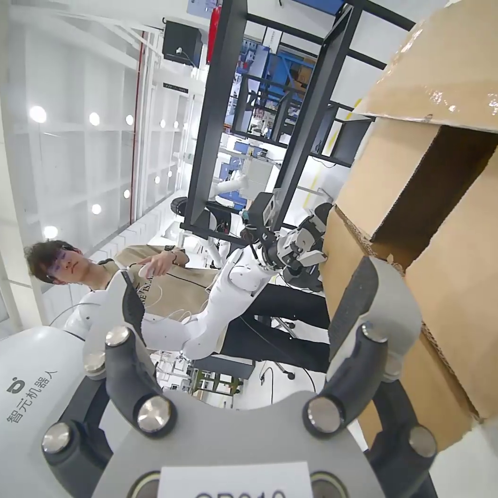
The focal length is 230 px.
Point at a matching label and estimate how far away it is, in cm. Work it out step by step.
Location: (235, 481)
Opposite edges: (160, 479), (310, 479)
Size in the image = 310 - 160 = 150 px
Actual size: about 3.1 cm
Distance = focal length * actual size / size in the image = 230 * 3.1 / 150 = 4.8 cm
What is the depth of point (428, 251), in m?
0.165
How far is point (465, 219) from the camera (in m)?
0.142
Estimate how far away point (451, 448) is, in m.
0.231
